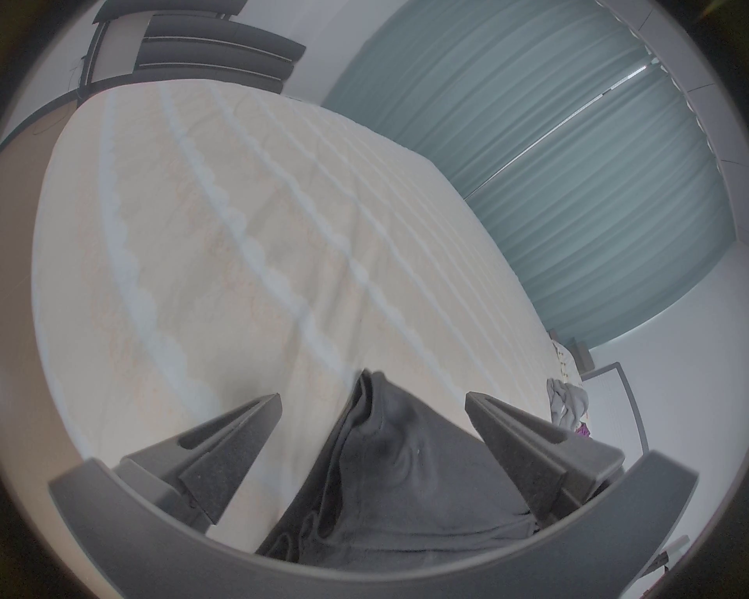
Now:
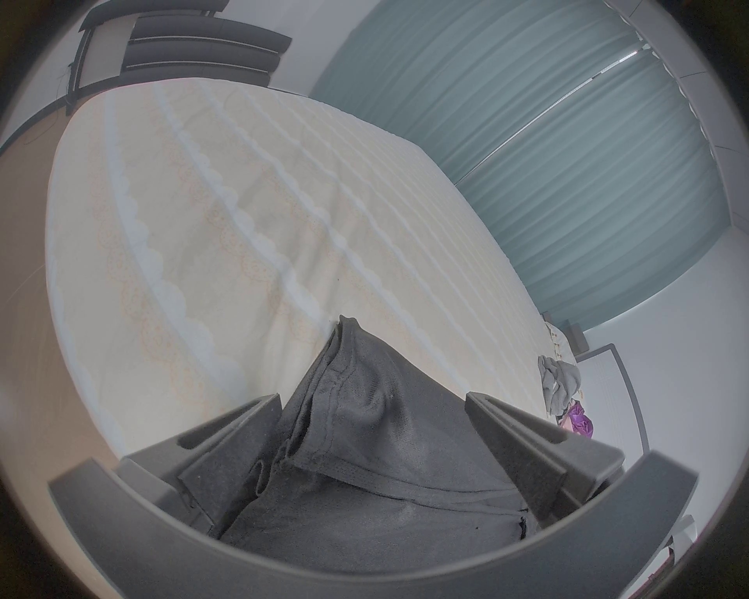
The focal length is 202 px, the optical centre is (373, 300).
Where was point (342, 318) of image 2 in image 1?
[369, 374]
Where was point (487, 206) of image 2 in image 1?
[496, 222]
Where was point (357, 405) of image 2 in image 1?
[383, 467]
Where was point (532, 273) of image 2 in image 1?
[540, 291]
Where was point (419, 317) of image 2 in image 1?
[441, 355]
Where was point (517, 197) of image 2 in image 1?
[526, 214]
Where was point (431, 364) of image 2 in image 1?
[452, 406]
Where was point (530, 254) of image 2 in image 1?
[538, 271]
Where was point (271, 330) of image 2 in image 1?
[288, 390]
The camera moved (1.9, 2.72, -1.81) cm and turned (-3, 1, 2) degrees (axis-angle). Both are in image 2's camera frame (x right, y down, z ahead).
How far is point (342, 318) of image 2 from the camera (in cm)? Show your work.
Match in image 1: (369, 374)
Lens distortion: small
Corrected for the turn = (369, 374) rotated by (3, -1, -2) degrees = (368, 362)
Shift in y = 362 - 318 = 44 px
Pixels from centre = 362 - 300 = 62 px
Depth = (focal length * move down - pixels from centre * move ahead) / shift = (202 * 2.72 - 62 * (-1.81)) / 44 = (549.44 - (-112.22)) / 44 = 661.66 / 44 = 15.0 cm
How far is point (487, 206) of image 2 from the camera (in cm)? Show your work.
Match in image 1: (496, 222)
Lens distortion: too large to triangulate
Estimated depth: about 131.8 cm
